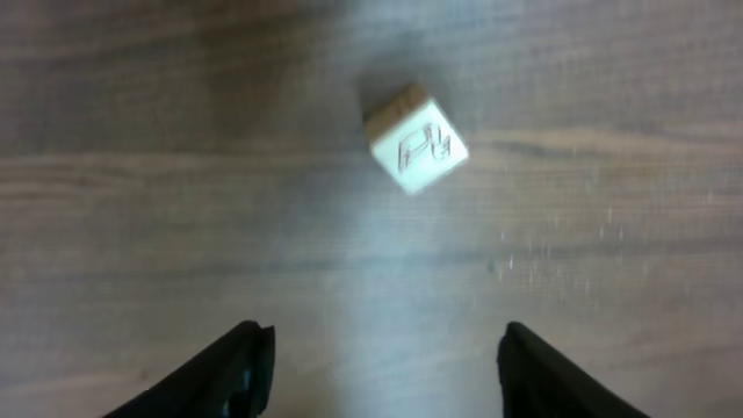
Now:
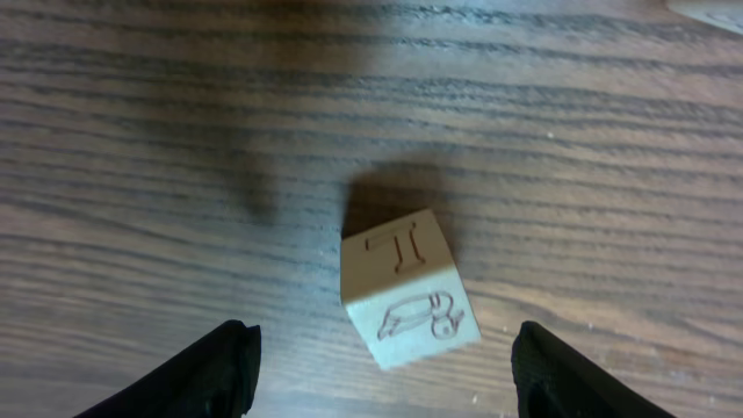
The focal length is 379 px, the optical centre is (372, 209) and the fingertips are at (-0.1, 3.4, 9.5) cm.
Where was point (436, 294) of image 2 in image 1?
[428, 127]
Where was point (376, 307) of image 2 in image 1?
[391, 146]
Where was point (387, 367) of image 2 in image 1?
[411, 193]
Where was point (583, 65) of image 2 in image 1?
out of view
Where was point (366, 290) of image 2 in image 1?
[381, 136]
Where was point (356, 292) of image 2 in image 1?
[376, 140]
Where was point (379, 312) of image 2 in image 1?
[394, 152]
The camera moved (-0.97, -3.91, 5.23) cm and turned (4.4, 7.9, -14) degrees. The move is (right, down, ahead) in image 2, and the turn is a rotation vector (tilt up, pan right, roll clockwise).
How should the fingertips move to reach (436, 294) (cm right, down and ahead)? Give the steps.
Match in image 1: (428, 127)
Lens distortion: small
With the camera's turn undone = (428, 127) rotated by (-4.4, -7.9, 14) degrees = (390, 167)
Parallax in y = 167 − 294 = -127 px
Pixels from centre = 167 − 209 = -42 px
Depth = (focal length × move down − pixels from centre × move ahead) ÷ parallax = (379 × (-3.91) − (-42) × 5.23) ÷ (-127) = (-1481.89 − (-219.66)) ÷ (-127) = -1262.23 ÷ (-127) = 9.9 cm
Right of the camera = (x − centre x) × depth ÷ focal length = (436 − 372) × 9.9 ÷ 379 = 1.7 cm
Down from the camera = (y − centre y) × depth ÷ focal length = (294 − 209) × 9.9 ÷ 379 = 2.2 cm
From the fingertips = (right, down, depth) − fingertips = (1.7, 2.2, 9.9) − (-0.1, 3.4, 9.5) = (1.8, -1.2, 0.4) cm
Between the fingers? maybe
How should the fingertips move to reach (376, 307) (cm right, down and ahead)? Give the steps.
Match in image 1: (391, 146)
Lens distortion: small
With the camera's turn undone = (391, 146) rotated by (-4.4, -7.9, 14) degrees = (350, 175)
Parallax in y = 175 − 307 = -132 px
Pixels from centre = 175 − 209 = -34 px
Depth = (focal length × move down − pixels from centre × move ahead) ÷ parallax = (379 × (-3.91) − (-34) × 5.23) ÷ (-132) = (-1481.89 − (-177.82)) ÷ (-132) = -1304.07 ÷ (-132) = 9.9 cm
Right of the camera = (x − centre x) × depth ÷ focal length = (376 − 372) × 9.9 ÷ 379 = 0.1 cm
Down from the camera = (y − centre y) × depth ÷ focal length = (307 − 209) × 9.9 ÷ 379 = 2.6 cm
From the fingertips = (right, down, depth) − fingertips = (0.1, 2.6, 9.9) − (-0.1, 3.4, 9.5) = (0.2, -0.8, 0.4) cm
Between the fingers? maybe
